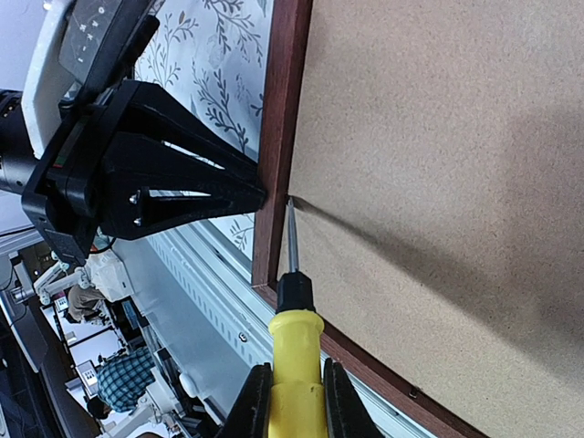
Q1. Less than 5cm between the lens and pixel (504,408)?
A1. No.

Q2. Checking: how far is pixel (444,134) from my camera right now?
A2. 9.1cm.

Q3. What is the true 3D distance from pixel (245,354) to pixel (164,138)?
A3. 22.7cm.

Q4. which of pixel (482,304) and pixel (245,354) does the camera see from farther away
A4. Pixel (245,354).

Q5. please estimate depth for pixel (164,138)
A5. 14.0cm.

Q6. depth from camera for pixel (388,359)
A6. 14.0cm.

